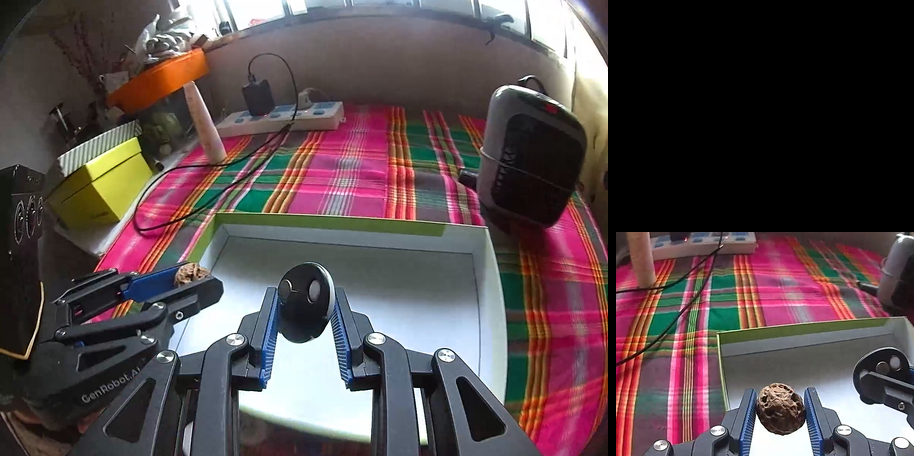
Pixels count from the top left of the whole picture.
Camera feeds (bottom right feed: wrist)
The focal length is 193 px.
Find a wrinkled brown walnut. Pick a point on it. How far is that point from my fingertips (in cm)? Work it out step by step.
Where the fingertips would meet: at (779, 394), depth ≈ 13.1 cm
Wrinkled brown walnut: at (781, 414), depth ≈ 10.2 cm
Ahead = object depth - fingertip depth = 10.2 - 13.1 = -2.9 cm
Right of the fingertips ≈ 0.1 cm
Down from the fingertips ≈ 0.4 cm
Distance = sqrt(ahead^2 + right^2 + down^2) = sqrt((-2.9)^2 + 0.1^2 + 0.4^2) = 2.9 cm
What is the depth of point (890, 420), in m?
0.166
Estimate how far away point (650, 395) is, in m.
0.145
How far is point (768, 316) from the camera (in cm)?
23.1
